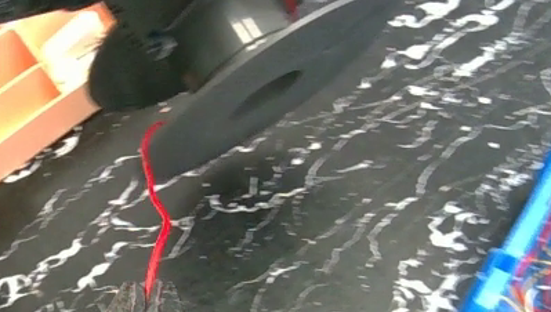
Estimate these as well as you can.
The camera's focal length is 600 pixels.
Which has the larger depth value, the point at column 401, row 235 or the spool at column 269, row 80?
the point at column 401, row 235
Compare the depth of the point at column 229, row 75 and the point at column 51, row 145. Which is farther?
the point at column 51, row 145
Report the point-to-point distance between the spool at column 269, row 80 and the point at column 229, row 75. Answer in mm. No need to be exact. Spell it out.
forty-seven millimetres
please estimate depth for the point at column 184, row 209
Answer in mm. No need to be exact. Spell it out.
five hundred eleven millimetres
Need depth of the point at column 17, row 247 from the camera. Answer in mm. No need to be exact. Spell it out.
four hundred ninety-three millimetres
